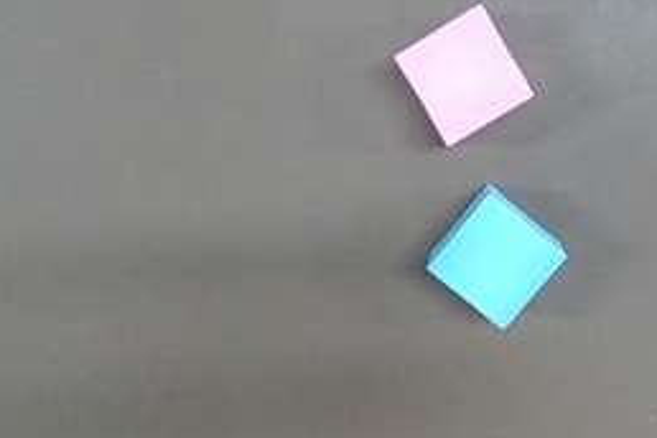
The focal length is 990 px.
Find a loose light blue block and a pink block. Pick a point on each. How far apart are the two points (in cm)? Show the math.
Loose light blue block: at (495, 258), depth ≈ 58.9 cm
Pink block: at (467, 75), depth ≈ 57.2 cm
Gap in the image plane ≈ 10.8 cm
Depth gap = 58.9 - 57.2 = 1.7 cm
Distance = √(gap in the image plane² + depth gap²) = √(10.8² + 1.7²) = 10.9 cm
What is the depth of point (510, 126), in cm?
63.4
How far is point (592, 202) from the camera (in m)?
0.640
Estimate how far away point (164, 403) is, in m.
0.667
